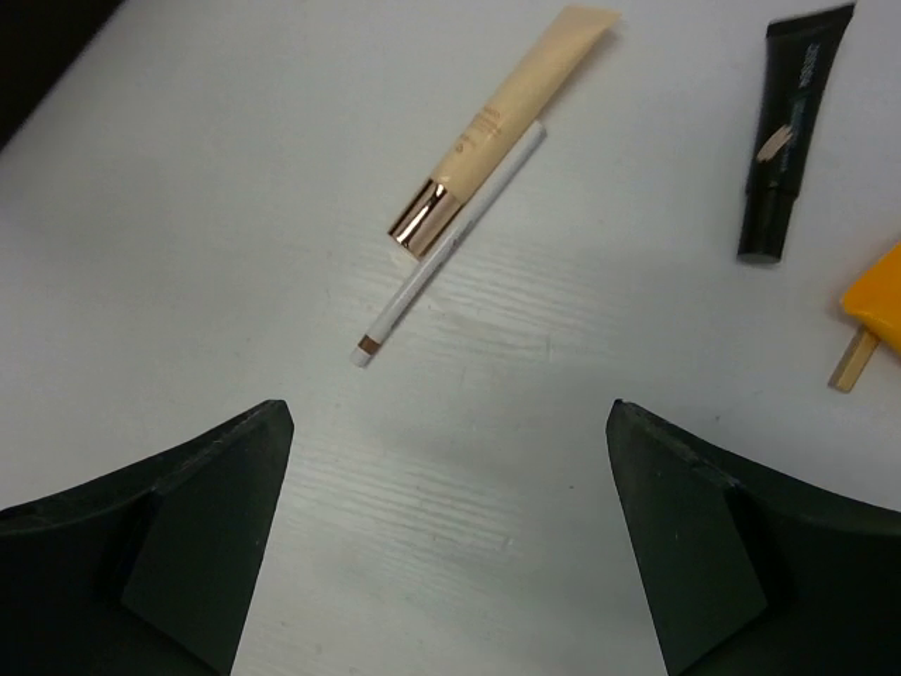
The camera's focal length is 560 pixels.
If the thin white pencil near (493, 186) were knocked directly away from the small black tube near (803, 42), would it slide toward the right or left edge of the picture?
left
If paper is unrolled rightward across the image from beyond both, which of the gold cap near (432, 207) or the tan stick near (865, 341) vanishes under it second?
the tan stick
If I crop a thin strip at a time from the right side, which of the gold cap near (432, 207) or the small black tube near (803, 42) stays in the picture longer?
the gold cap
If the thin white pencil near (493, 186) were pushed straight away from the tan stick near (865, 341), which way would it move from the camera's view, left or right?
left
